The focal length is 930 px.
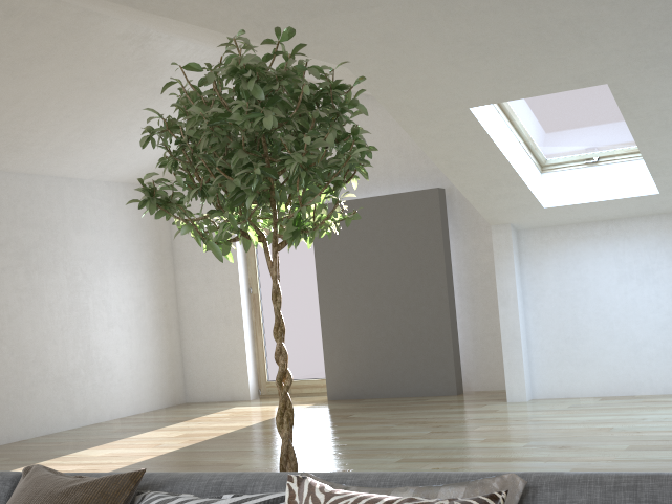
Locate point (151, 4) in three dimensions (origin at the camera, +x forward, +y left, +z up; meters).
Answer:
(6.24, 1.19, 1.60)

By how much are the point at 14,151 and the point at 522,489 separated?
8.49 metres

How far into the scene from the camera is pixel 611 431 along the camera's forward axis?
6620mm

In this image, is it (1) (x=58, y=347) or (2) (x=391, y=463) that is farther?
(1) (x=58, y=347)

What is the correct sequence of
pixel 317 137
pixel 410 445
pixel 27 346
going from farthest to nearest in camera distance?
1. pixel 27 346
2. pixel 410 445
3. pixel 317 137

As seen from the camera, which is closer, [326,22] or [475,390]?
[326,22]

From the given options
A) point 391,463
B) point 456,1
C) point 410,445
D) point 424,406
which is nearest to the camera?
point 456,1

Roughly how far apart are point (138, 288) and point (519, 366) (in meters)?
4.98

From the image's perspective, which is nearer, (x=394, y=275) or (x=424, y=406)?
(x=424, y=406)

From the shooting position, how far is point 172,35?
856 centimetres

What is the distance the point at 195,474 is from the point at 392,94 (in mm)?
4667

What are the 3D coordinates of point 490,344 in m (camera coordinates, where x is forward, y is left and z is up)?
(10.00, -1.68, -1.00)

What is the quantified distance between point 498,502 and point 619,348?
6944 millimetres

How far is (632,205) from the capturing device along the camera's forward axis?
8208mm

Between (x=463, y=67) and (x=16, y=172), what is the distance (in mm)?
5558

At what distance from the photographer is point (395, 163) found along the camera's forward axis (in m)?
10.6

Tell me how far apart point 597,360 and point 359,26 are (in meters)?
4.16

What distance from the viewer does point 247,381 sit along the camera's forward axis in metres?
11.6

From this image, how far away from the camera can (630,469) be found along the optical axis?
5.24 metres

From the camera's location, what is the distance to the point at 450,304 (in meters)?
9.94

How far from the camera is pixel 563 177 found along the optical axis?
27.4 feet

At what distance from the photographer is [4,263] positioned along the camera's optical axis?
982cm

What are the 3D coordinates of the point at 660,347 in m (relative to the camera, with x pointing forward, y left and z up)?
(8.29, -2.98, -0.87)
